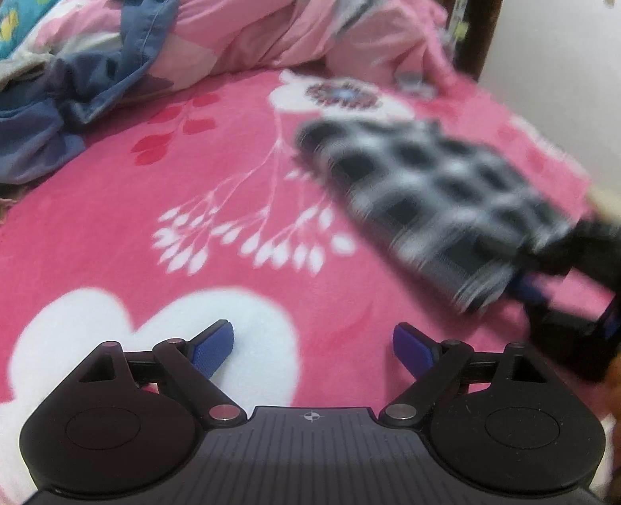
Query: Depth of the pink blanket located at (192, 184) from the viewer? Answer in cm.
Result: 25.4 cm
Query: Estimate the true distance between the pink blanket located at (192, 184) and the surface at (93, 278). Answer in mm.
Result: 125 mm
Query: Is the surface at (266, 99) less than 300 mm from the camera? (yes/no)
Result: no
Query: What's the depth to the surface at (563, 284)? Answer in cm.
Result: 20.6 cm
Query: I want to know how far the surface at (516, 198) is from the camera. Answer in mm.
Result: 223 mm
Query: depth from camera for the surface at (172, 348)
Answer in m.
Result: 0.091 m
